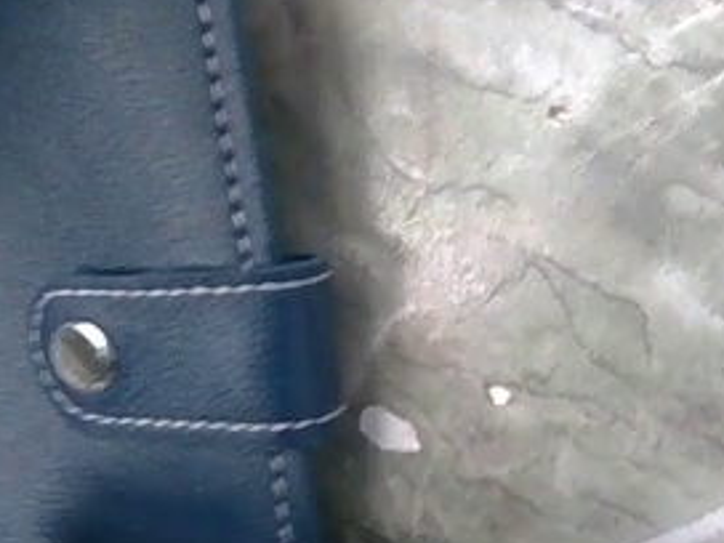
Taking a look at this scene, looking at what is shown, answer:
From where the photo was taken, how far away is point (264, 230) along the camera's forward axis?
0.441 feet

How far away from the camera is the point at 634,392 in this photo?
0.135m

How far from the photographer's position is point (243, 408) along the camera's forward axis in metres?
0.137

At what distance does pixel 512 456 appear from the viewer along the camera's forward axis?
5.56 inches

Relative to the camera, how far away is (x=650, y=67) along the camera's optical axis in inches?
5.11

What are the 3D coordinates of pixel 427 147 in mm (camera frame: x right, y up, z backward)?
(7, 14, -141)

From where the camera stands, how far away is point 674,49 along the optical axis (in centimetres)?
12.9

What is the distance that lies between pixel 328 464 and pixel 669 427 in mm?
43

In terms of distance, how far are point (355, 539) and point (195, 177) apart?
4.7 cm

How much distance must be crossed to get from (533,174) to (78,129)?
5.4 cm

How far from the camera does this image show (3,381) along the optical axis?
0.153m

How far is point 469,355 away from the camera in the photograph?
0.142m

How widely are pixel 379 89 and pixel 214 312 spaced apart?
0.109ft

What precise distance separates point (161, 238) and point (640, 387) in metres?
0.058

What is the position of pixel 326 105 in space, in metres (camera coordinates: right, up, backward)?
(-0.005, 0.020, -0.146)

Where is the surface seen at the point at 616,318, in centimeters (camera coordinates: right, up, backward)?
(2.8, -0.6, -13.4)

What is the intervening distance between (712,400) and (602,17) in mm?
43

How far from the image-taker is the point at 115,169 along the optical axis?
0.140 m
